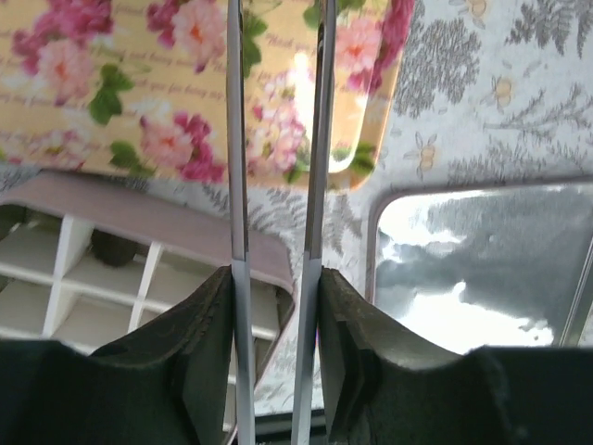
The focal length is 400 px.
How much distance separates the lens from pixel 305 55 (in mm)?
235

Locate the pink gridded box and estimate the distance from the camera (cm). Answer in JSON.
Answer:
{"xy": [170, 225], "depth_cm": 23.5}

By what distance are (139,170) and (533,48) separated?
0.257 meters

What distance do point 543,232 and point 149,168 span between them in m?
0.289

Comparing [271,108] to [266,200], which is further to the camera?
[266,200]

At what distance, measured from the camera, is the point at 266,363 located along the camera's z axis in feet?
0.872

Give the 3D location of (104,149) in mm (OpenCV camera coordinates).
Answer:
(-121, -46, 246)

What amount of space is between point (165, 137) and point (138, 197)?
42mm

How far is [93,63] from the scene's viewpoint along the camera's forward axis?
0.737 ft

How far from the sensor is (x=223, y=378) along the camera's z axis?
0.112 meters

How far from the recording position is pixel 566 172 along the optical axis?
0.290m

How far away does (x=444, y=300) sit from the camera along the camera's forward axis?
32.5 centimetres

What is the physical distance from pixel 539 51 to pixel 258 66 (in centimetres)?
17.7

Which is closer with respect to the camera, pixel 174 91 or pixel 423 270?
pixel 174 91

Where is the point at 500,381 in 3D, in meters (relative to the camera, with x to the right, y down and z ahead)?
(0.017, 0.013, 0.034)

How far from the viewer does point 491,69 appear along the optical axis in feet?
0.835

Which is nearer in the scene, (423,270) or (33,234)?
(33,234)

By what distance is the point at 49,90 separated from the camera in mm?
228
